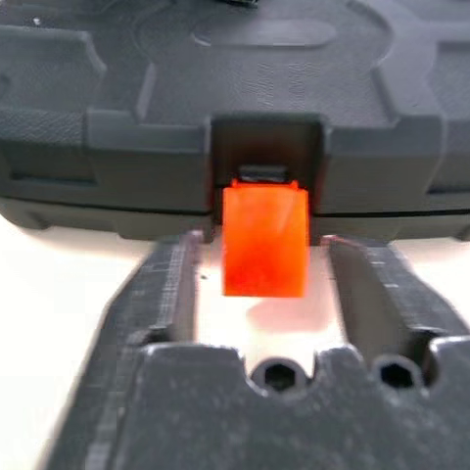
Operator: Can I get the width of the small orange latch? [inches] Answer in JSON.
Robot: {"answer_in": 1}
Operator: How far is the small orange latch from where the picture was taken? [inches] Answer in JSON.
Robot: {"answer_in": 5}
